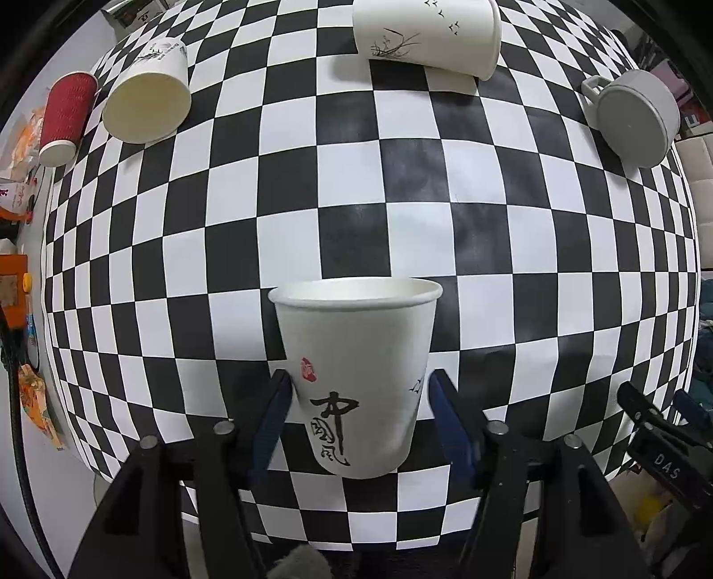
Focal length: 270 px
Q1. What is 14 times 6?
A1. 14 times 6 is 84.

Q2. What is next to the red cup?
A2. A white paper cup lying on its side is next to the red cup.

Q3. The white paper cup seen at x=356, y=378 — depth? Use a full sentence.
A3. The distance from the camera to the white paper cup seen at x=356, y=378 comes out to 8.9 cm.

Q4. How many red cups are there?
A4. Just one

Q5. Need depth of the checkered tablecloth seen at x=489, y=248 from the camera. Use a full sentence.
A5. The distance between the lens and the checkered tablecloth seen at x=489, y=248 is 13.8 cm.

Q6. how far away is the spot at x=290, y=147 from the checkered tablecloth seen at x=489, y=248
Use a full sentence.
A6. The segment joining the checkered tablecloth seen at x=489, y=248 and the spot at x=290, y=147 has a length of 12.9 cm.

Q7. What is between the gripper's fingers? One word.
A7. Cup

